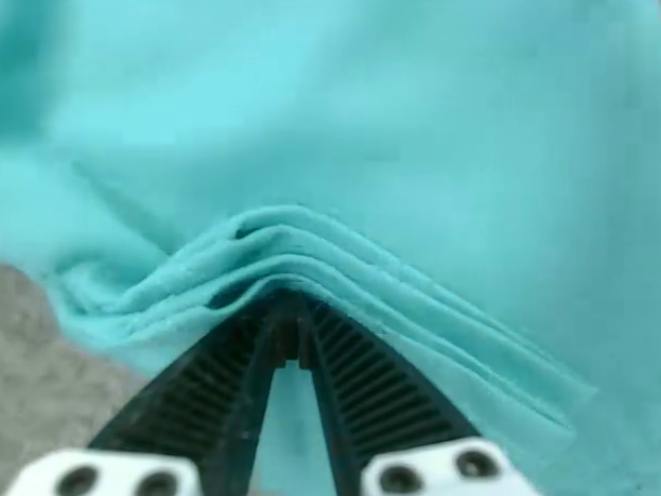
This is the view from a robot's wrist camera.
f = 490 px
distance the teal shirt at x=417, y=150 and the spot at x=558, y=294
No need to be exact. Answer in a sentence.
Answer:
The spot at x=558, y=294 lies at a distance from the teal shirt at x=417, y=150 of about 5 centimetres.
distance the spot at x=75, y=56 and the spot at x=335, y=229
No need to be exact. Answer in a sentence.
Answer:
The spot at x=335, y=229 lies at a distance from the spot at x=75, y=56 of about 7 centimetres.
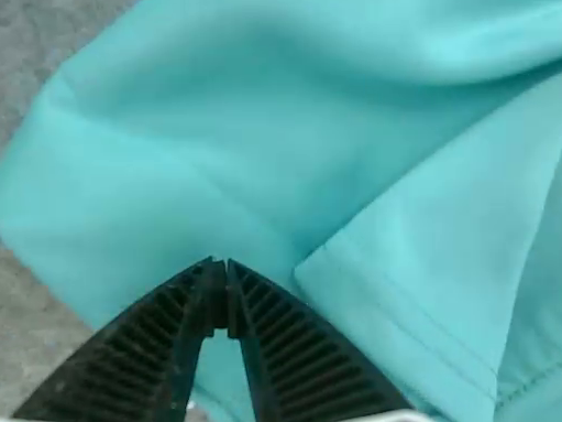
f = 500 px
distance the spot at x=209, y=52 and the teal shirt at x=348, y=128
No need to be exact. Answer in a sentence.
Answer:
The teal shirt at x=348, y=128 lies at a distance from the spot at x=209, y=52 of about 4 centimetres.
distance the spot at x=155, y=347 and the spot at x=173, y=206
No need to be exact. Answer in a sentence.
Answer:
The spot at x=173, y=206 lies at a distance from the spot at x=155, y=347 of about 5 centimetres.
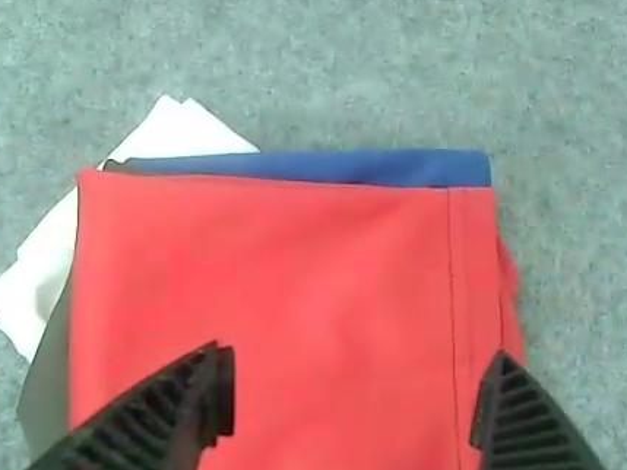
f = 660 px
distance the red shirt at x=268, y=359 and the blue shirt at x=313, y=168
No need to be exact. Answer in a sentence.
Answer:
The blue shirt at x=313, y=168 lies at a distance from the red shirt at x=268, y=359 of about 9 centimetres.
distance the white shirt at x=35, y=289 and the spot at x=507, y=241
No need to be exact. Answer in a sentence.
Answer:
The spot at x=507, y=241 lies at a distance from the white shirt at x=35, y=289 of about 23 centimetres.
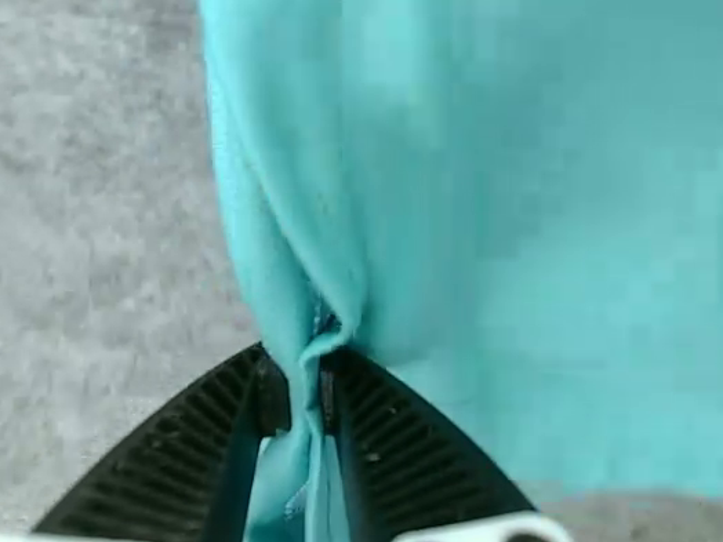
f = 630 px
distance the teal shirt at x=520, y=204 and the spot at x=558, y=353
No need to be exact. Answer in a sentence.
Answer:
The spot at x=558, y=353 lies at a distance from the teal shirt at x=520, y=204 of about 5 centimetres.
distance the spot at x=335, y=28 and the spot at x=556, y=248
No need to be exact. Answer in a sentence.
Answer:
The spot at x=556, y=248 lies at a distance from the spot at x=335, y=28 of about 7 centimetres.
